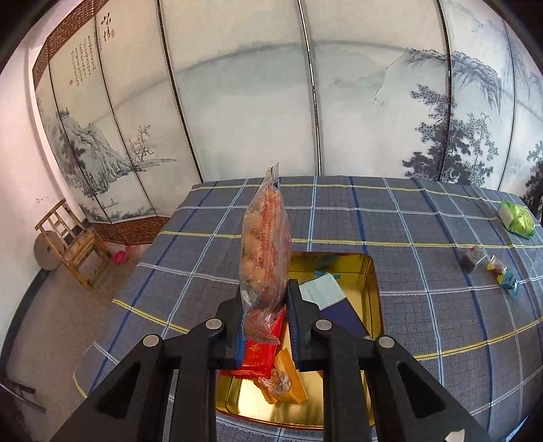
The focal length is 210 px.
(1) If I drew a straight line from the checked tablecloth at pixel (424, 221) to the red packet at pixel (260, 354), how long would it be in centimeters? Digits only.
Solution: 43
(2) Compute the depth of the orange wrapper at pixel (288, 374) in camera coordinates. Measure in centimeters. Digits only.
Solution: 19
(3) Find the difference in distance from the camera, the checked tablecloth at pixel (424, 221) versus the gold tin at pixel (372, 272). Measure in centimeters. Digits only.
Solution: 11
